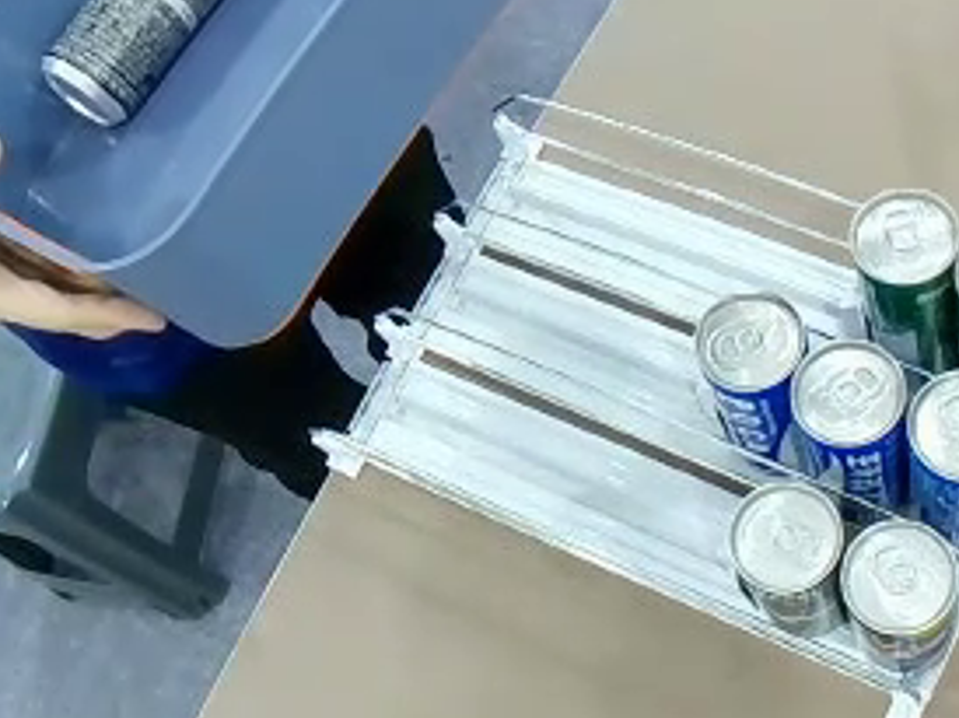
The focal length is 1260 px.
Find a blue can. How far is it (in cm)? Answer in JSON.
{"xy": [848, 394], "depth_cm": 55.3}
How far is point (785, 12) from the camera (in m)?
0.774
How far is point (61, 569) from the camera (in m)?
1.719
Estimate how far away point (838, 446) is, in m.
0.554
